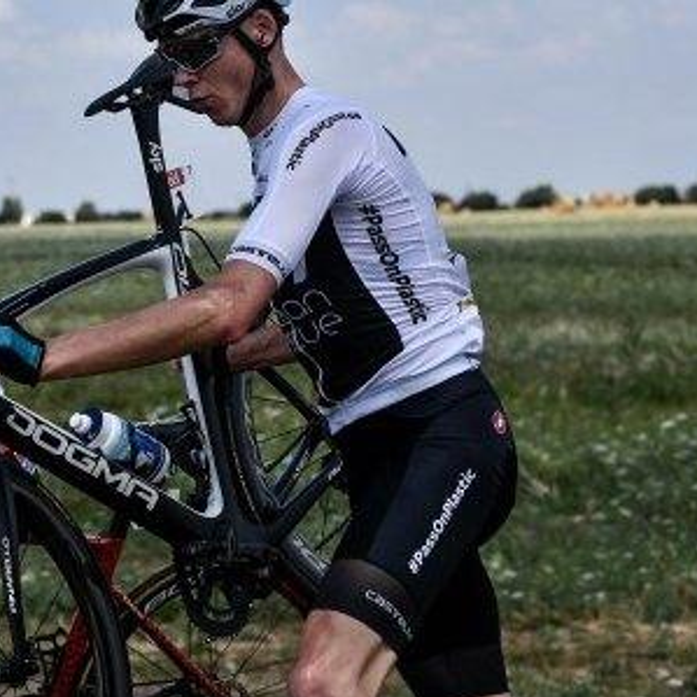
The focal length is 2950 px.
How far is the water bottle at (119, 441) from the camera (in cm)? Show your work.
Edges: (70, 416), (169, 471)
Real size ≈ 27.7 cm
Size in the image = √((169 − 70)² + (471 − 416)²) = 113 px
Depth = focal length × real size ÷ size in the image = 2950 × 27.7 ÷ 113 = 723.1 cm
